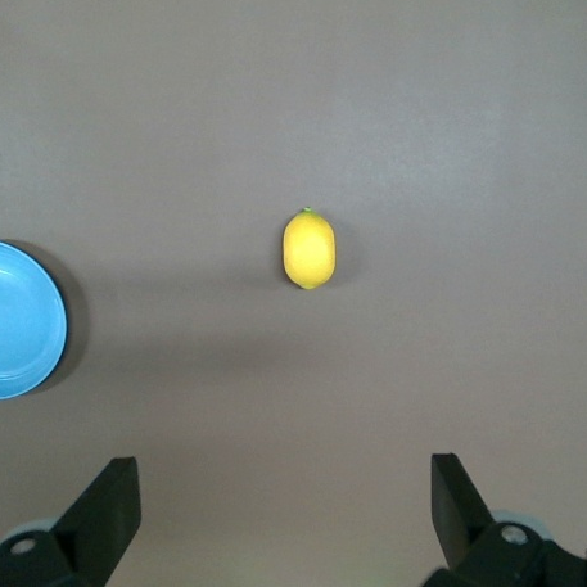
How long is the lemon? -> It's about 9.2cm long.
The lemon — how wide is it in reality? -> About 5.8cm, judging by the image.
In this picture, how far from the camera is the lemon? -> It's roughly 54.6cm from the lens.
